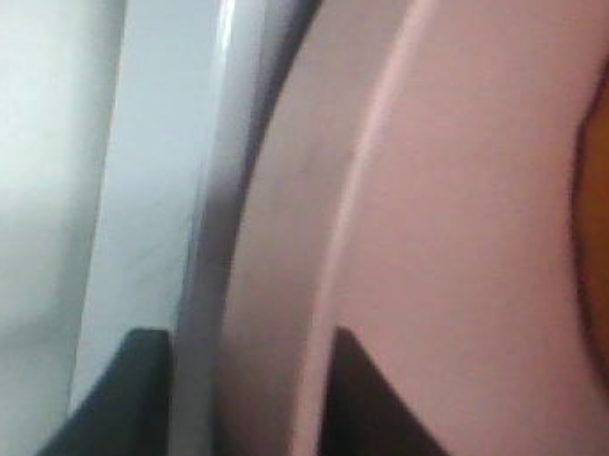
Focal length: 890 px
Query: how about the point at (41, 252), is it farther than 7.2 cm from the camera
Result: yes
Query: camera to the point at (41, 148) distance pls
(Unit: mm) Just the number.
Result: 152
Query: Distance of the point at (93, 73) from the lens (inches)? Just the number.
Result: 6.2
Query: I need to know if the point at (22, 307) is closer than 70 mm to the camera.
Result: no
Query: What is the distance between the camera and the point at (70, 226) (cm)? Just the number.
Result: 15.9
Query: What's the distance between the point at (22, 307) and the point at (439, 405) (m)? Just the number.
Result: 0.073
